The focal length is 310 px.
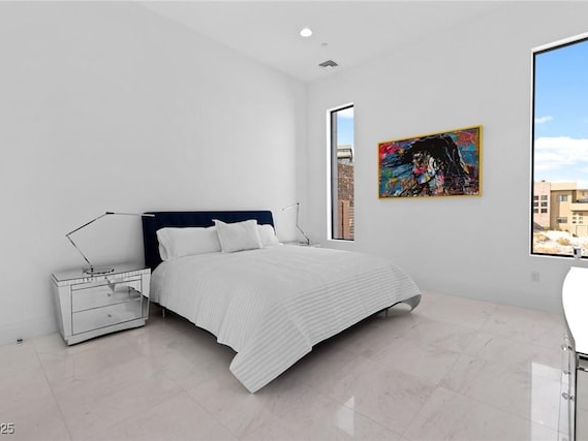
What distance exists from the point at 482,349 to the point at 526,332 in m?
0.67

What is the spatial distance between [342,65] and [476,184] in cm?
257

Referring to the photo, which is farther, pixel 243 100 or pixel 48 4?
pixel 243 100

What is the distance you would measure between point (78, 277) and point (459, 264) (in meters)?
4.00

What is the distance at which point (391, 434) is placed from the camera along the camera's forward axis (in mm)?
1510

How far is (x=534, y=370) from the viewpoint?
209 centimetres

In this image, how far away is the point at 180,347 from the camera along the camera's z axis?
2446mm

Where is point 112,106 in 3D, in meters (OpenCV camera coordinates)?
(-1.85, -1.15, 3.09)

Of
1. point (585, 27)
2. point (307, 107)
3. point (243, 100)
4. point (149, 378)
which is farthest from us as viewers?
point (307, 107)

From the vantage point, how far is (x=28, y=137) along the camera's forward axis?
102 inches

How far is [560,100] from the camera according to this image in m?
3.25

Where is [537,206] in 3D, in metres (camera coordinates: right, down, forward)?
(2.60, -0.15, 3.37)

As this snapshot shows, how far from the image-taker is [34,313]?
2.64 meters

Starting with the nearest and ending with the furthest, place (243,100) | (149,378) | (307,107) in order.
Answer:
1. (149,378)
2. (243,100)
3. (307,107)

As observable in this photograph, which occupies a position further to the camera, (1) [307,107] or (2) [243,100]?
(1) [307,107]

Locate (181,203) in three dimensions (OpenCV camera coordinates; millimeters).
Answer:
(-1359, -199, 3684)

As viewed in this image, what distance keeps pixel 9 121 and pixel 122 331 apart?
6.59ft

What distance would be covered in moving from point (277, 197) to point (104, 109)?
260 cm

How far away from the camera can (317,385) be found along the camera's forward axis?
1.93 meters

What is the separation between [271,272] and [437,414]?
54.4 inches

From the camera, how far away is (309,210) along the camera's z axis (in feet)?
17.8

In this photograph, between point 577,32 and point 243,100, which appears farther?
point 243,100

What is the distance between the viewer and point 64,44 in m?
2.79
